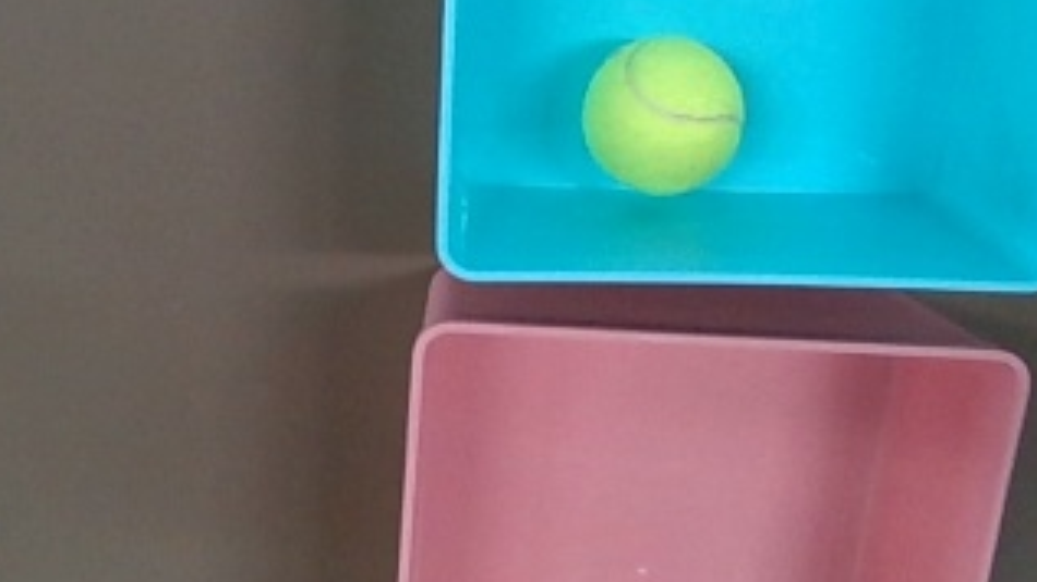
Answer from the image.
- Give your best guess for how wide the tennis ball at (668, 96) is. Give it in mm. Answer in a sentence.
- Measured across, the tennis ball at (668, 96) comes to 63 mm.
- what depth is the pink bin at (770, 472) at
Give it in mm. Answer in a sentence.
- Seen from the camera, the pink bin at (770, 472) lies at a depth of 611 mm.
- Please tell me the depth of the tennis ball at (668, 96) as seen from the camera. Give it in mm. Answer in a sentence.
- The estimated depth of the tennis ball at (668, 96) from the camera is 497 mm.
